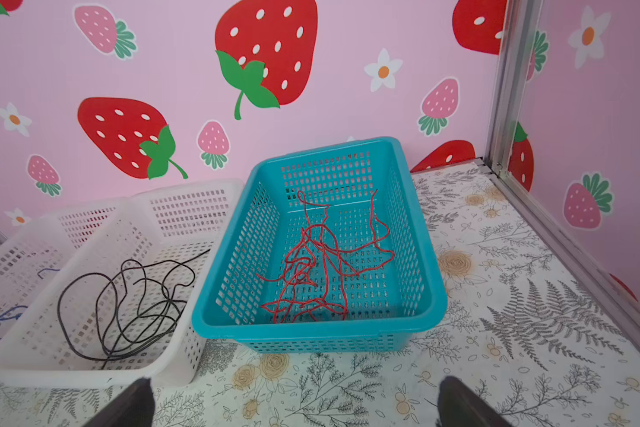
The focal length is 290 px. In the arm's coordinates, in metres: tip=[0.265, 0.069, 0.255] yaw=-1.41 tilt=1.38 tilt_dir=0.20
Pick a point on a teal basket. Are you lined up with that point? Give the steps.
Teal basket: at (397, 300)
Going straight down, the gripper lands: below the image
Error right in the image ≈ 0.083 m
Error up in the image ≈ 0.202 m
Image right, in the arm's axes = (cos(yaw), sin(yaw)) = (cos(-1.41), sin(-1.41)) = (0.160, -0.987)
Image up, in the arm's axes = (-sin(yaw), cos(yaw)) = (0.987, 0.160)
Move = error right × image right + error up × image up = 0.083 × (0.160, -0.987) + 0.202 × (0.987, 0.160) = (0.213, -0.050) m
Target = tip + move = (0.265, 0.069) + (0.213, -0.050) = (0.478, 0.019) m
Distance to move = √(0.213² + (-0.050)²) = 0.219 m
Lined up (within 0.02 m)? 0.219 ≥ 0.02, so no
